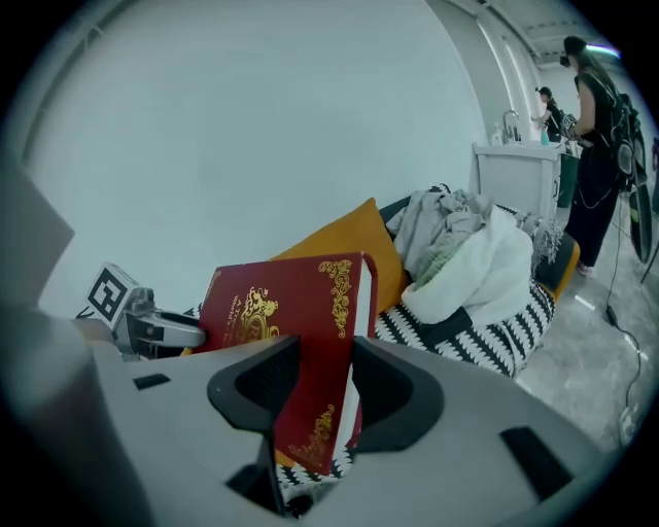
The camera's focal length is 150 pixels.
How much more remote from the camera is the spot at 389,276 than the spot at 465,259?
6.5 inches.
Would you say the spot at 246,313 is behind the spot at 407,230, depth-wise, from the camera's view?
No.
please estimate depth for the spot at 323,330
4.3 inches.
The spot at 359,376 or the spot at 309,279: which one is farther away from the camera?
The spot at 309,279.
